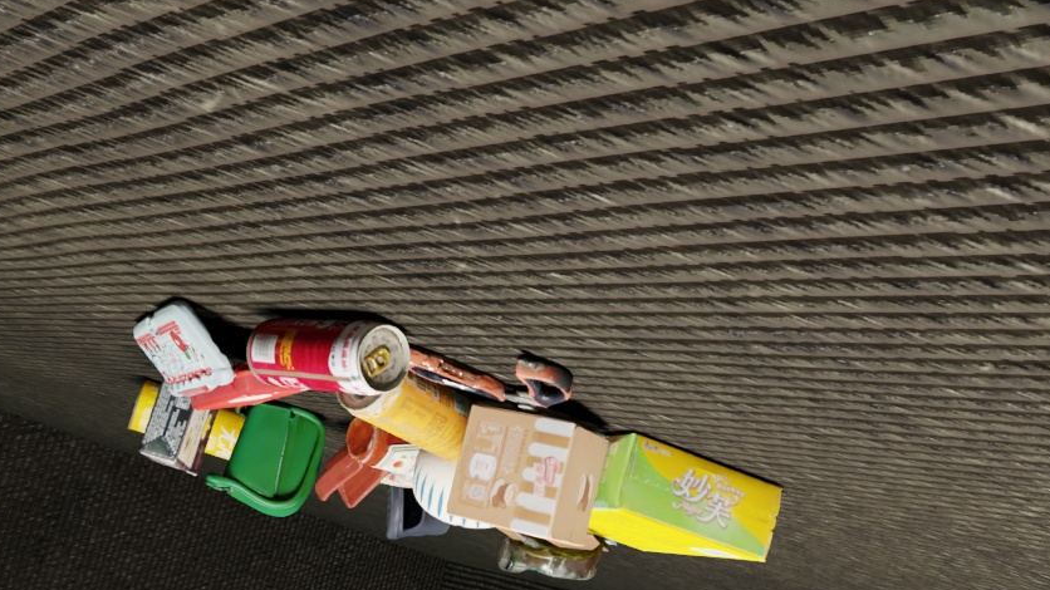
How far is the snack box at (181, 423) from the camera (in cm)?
124.7
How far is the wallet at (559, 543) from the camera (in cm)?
128.9
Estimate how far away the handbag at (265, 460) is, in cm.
135.7
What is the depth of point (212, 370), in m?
1.000
